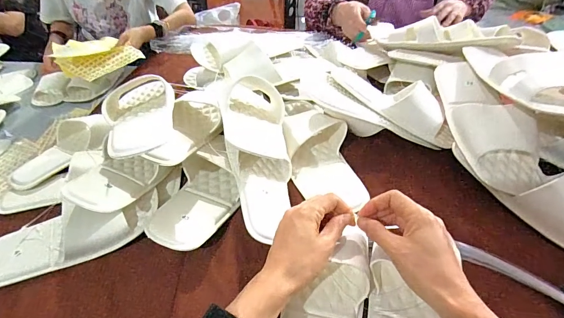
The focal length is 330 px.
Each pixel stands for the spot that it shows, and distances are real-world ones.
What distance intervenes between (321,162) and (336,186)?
0.058 metres

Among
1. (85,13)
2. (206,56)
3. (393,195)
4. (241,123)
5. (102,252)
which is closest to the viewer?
(393,195)

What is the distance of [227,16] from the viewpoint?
1369 millimetres

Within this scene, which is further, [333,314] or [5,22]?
[5,22]

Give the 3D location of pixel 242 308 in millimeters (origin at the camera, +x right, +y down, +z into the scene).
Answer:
(-35, 130, 286)

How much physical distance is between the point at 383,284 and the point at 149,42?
2.817ft

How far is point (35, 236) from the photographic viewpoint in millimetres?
427

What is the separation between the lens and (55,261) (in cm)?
40.5

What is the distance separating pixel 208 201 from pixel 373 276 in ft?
0.801

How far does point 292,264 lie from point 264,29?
2.693ft

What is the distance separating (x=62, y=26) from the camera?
1158 millimetres

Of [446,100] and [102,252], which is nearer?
[102,252]

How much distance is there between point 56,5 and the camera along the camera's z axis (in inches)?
43.25

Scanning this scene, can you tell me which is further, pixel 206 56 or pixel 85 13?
pixel 85 13

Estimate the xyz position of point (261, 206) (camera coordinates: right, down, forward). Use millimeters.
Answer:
(-29, 66, 454)

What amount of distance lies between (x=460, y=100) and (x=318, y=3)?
51.2 centimetres

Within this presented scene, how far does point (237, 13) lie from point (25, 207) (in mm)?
1167

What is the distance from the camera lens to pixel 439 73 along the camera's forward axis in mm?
619

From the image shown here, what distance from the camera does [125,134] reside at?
1.408ft

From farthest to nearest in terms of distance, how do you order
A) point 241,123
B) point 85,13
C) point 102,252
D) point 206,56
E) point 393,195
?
point 85,13
point 206,56
point 241,123
point 102,252
point 393,195

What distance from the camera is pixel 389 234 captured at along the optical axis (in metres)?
0.350

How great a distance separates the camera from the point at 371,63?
0.713m

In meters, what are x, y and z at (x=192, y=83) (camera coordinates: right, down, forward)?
(-0.212, -0.176, 0.761)
